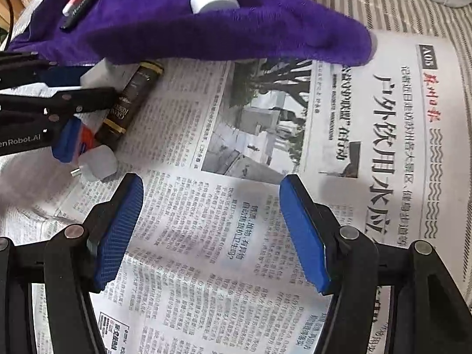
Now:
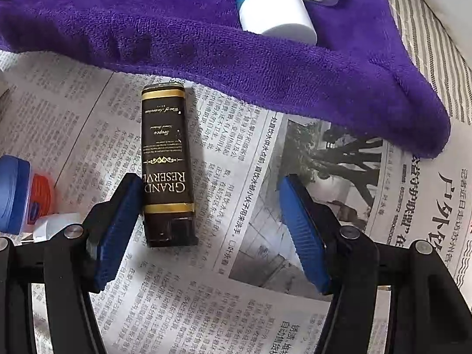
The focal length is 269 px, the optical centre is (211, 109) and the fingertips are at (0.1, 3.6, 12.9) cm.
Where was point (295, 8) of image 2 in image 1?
out of view
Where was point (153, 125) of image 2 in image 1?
[147, 85]
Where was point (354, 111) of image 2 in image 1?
[269, 43]
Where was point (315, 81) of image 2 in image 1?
[234, 30]
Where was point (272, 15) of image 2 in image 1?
[203, 0]
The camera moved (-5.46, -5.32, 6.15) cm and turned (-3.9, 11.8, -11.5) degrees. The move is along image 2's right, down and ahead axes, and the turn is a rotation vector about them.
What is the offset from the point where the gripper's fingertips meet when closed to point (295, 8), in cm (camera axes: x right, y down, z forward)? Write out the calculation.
In image 1: out of view, so can't triangulate
Depth ~ 11.8 cm
Right of the camera ~ 4.0 cm
Down from the camera ~ -4.8 cm
From the fingertips = (right, down, depth) - fingertips = (4.0, -4.8, 11.8) - (0.1, 3.6, 12.9) = (3.9, -8.4, -1.1) cm
Between the fingers? no
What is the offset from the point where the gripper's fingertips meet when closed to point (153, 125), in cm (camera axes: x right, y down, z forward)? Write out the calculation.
In image 1: (147, 85)
Lens distortion: small
Corrected for the turn = (147, 85) rotated by (3.9, -11.8, 11.5) degrees = (93, 45)
Parallax in y = 45 - 125 = -80 px
Pixels from centre = 45 - 109 = -64 px
Depth = (focal length * move down - pixels from centre * move ahead) / parallax = (269 * (-5.32) - (-64) * 6.15) / (-80) = (-1431.08 - (-393.6)) / (-80) = -1037.48 / (-80) = 13.0 cm
Right of the camera = (x - centre x) * depth / focal length = (153 - 211) * 13.0 / 269 = -2.8 cm
Down from the camera = (y - centre y) * depth / focal length = (125 - 109) * 13.0 / 269 = 0.8 cm
From the fingertips = (right, down, depth) - fingertips = (-2.8, 0.8, 13.0) - (0.1, 3.6, 12.9) = (-2.9, -2.8, 0.1) cm
Between the fingers? no
